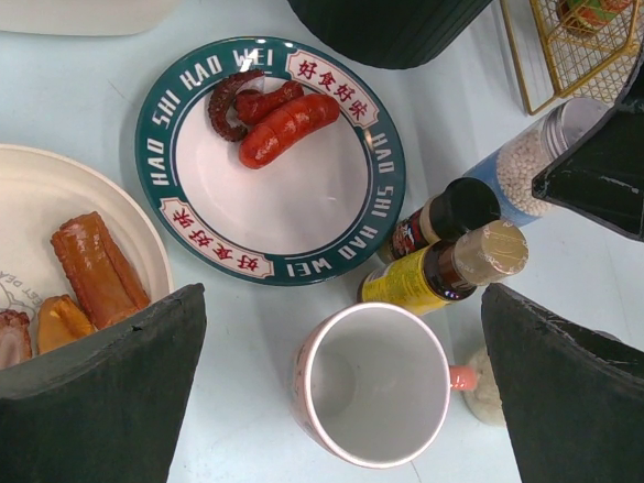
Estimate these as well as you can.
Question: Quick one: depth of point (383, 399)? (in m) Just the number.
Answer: 0.292

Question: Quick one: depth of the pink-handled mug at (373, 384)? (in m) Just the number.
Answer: 0.308

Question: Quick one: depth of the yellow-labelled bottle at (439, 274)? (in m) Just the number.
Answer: 0.259

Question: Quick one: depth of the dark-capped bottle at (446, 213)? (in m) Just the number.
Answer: 0.284

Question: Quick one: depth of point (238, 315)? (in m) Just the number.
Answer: 0.331

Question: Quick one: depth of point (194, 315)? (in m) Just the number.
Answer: 0.139

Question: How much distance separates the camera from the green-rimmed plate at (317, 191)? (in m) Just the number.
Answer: 0.369

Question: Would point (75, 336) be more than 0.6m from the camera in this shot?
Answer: No.

